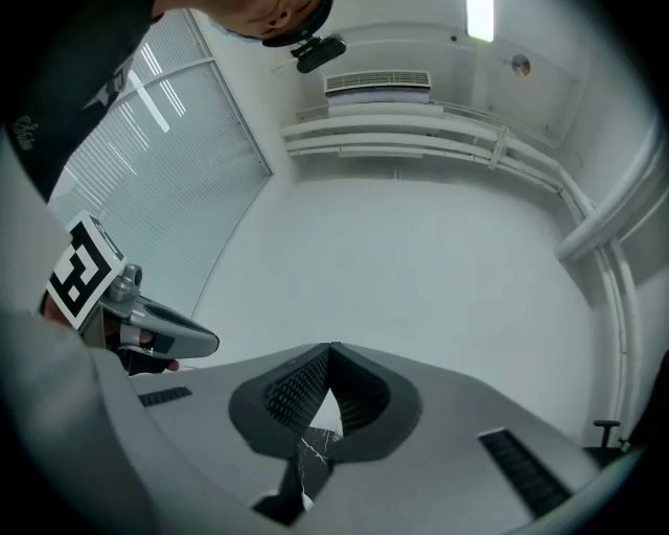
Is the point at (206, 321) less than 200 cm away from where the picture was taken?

Yes.

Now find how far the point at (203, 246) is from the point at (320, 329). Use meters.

0.904

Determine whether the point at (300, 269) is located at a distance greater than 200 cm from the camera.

No.

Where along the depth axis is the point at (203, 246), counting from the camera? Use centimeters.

84.2

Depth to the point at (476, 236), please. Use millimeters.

916

